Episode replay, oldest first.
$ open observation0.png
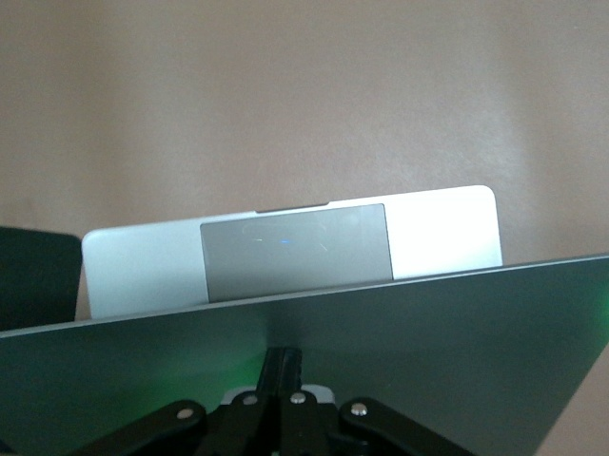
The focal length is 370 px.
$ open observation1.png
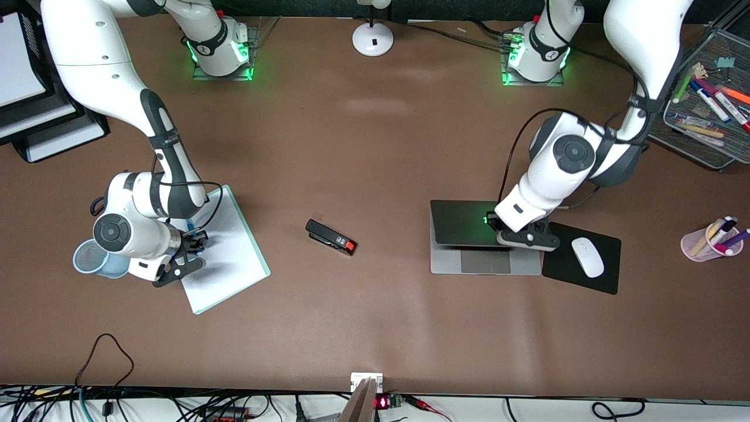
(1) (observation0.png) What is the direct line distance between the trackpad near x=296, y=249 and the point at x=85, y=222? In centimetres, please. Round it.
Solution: 16 cm
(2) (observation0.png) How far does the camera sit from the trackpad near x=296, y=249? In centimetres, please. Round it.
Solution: 27 cm
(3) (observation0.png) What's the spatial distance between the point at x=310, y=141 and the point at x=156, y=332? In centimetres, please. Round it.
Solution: 18 cm
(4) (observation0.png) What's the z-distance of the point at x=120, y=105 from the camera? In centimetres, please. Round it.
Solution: 27 cm
